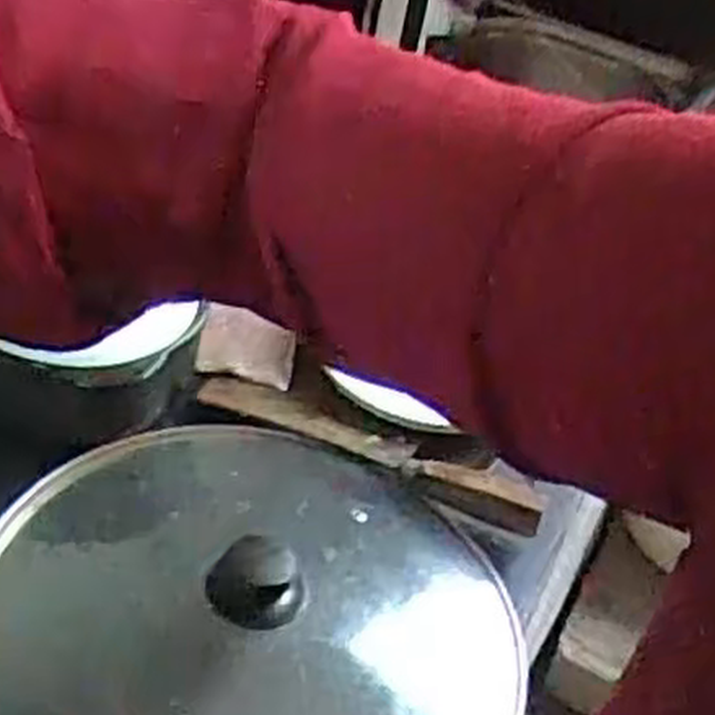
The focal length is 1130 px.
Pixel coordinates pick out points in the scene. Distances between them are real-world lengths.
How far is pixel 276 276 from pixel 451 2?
1.08 meters

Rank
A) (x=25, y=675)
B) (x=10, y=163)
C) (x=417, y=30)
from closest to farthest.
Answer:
(x=10, y=163), (x=25, y=675), (x=417, y=30)

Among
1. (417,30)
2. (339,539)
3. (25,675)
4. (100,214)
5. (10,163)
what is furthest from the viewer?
(417,30)

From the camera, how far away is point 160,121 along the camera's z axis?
0.30 meters

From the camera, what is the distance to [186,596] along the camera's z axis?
690mm

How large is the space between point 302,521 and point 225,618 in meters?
0.10

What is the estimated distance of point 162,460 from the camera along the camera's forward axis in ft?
2.53

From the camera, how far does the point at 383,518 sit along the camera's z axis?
76.0cm

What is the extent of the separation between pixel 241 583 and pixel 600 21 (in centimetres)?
117.2

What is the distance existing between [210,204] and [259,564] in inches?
15.04

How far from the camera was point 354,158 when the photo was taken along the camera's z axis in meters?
0.32

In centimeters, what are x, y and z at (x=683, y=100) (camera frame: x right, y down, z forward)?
(45.3, -35.9, 161.2)

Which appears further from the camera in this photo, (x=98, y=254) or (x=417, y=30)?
(x=417, y=30)

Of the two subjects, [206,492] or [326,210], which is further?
[206,492]

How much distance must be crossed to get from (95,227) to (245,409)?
529 millimetres

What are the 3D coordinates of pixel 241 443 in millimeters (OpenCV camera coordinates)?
(-82, 61, 797)

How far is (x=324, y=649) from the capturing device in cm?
65.9

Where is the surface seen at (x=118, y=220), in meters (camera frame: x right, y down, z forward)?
(-0.066, -0.038, 0.311)

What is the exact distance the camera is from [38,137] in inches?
11.43

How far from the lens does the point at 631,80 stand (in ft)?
5.23

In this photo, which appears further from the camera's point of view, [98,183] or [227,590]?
[227,590]

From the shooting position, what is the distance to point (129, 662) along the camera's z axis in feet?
2.13

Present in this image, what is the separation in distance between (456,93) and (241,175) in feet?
0.21
